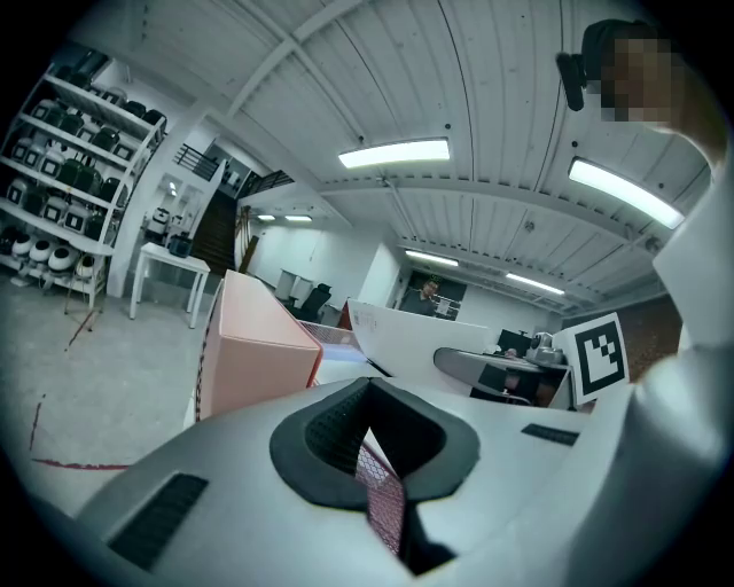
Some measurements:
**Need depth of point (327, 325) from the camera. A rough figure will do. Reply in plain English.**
Looks like 327 cm.

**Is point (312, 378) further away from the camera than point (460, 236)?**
No

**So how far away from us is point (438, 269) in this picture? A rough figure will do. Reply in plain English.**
441 cm, roughly.

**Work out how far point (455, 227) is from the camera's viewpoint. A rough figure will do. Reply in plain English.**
Maybe 278 cm.

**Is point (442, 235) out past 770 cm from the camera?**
No

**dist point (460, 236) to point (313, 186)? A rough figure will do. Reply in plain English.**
They're about 291 cm apart.

